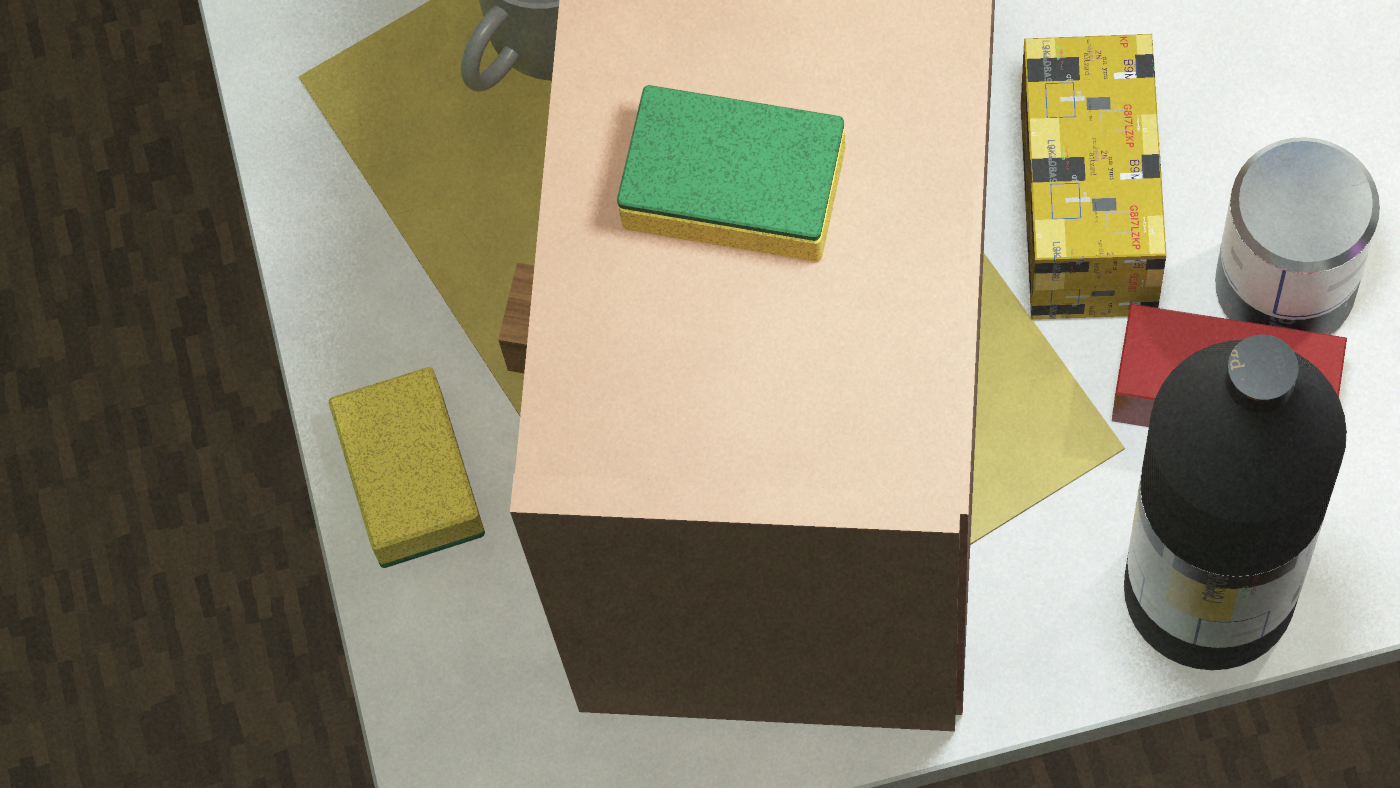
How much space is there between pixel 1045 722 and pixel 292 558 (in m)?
1.039

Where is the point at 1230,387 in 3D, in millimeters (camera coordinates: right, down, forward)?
(229, -3, 1516)

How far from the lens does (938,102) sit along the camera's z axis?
5.108 feet

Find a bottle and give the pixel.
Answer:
(1231, 501)

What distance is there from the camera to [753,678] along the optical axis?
171.3 centimetres

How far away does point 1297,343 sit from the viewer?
1.799 m

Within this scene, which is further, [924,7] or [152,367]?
[152,367]

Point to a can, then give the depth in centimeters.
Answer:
[1297,236], 174.7 centimeters

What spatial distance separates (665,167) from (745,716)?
0.369 m

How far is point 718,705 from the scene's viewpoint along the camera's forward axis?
176.3 cm

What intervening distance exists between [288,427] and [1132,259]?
3.612 feet

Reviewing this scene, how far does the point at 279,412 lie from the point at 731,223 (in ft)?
4.195

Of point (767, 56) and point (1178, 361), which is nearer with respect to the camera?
point (767, 56)

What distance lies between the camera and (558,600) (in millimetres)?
1615

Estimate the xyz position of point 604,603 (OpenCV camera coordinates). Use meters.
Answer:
(-0.044, 0.096, 1.615)

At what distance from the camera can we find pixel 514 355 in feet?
6.033

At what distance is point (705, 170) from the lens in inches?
59.82

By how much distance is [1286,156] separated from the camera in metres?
1.763

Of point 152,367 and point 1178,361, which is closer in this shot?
point 1178,361
